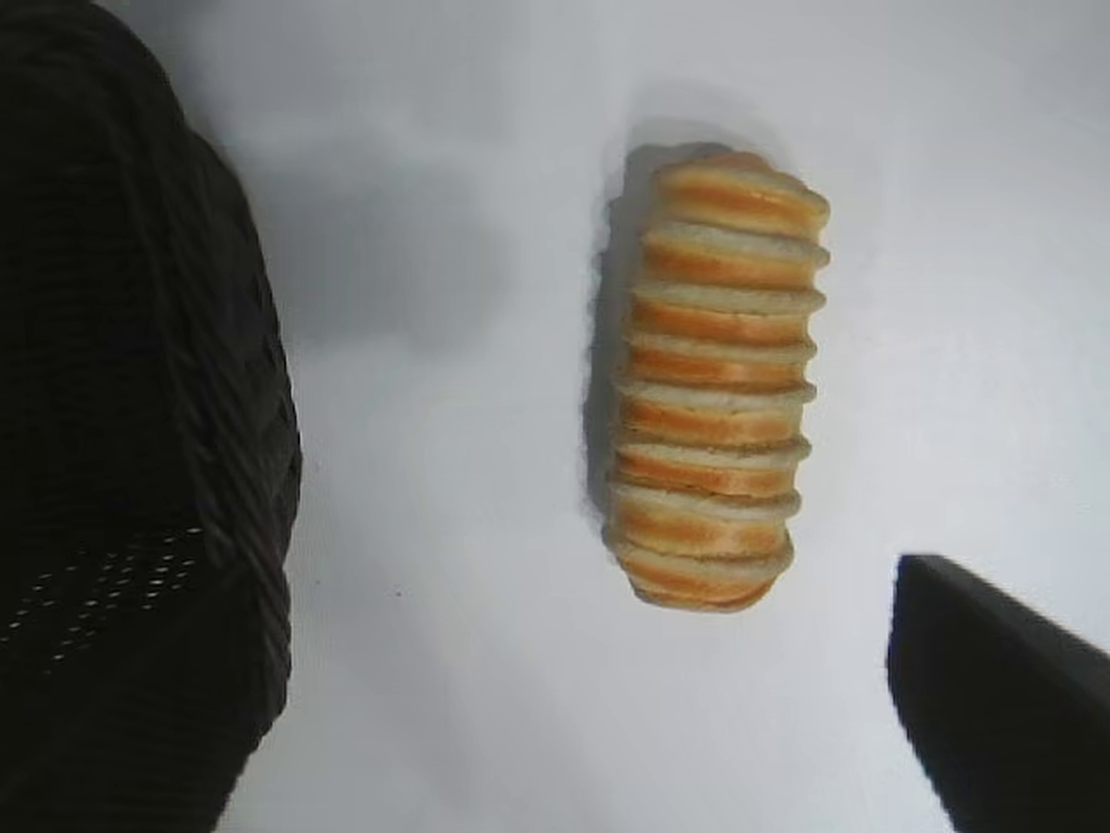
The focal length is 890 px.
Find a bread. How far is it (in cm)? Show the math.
Pixel: (715, 384)
Edges: (692, 609), (738, 155)
Span in pixels = √((738 - 692)² + (609 - 155)²) = 456 px
True span ≈ 13.9 cm
Distance = focal length · true span / span in pixels = 890 · 13.9 / 456 = 27.1 cm
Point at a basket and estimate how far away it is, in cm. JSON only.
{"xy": [122, 436], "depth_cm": 29.6}
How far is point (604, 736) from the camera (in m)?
0.322
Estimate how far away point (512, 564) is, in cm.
30.8
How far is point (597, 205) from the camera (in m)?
0.286
